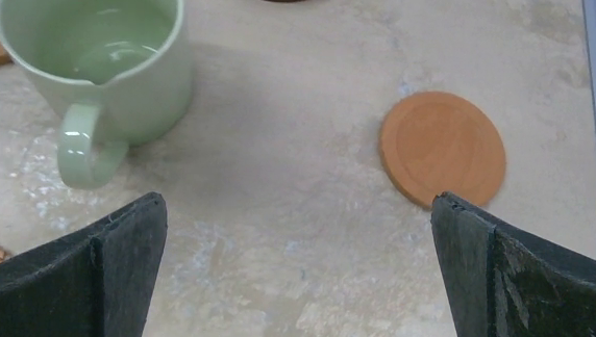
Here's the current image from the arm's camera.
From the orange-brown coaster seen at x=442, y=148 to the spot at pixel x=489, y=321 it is 0.217 meters.
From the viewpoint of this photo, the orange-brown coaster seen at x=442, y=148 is 0.309 meters away.
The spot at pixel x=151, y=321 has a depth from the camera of 0.252 meters.
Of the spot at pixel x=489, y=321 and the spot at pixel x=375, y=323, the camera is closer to the spot at pixel x=489, y=321.
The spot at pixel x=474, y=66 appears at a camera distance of 0.346 meters.
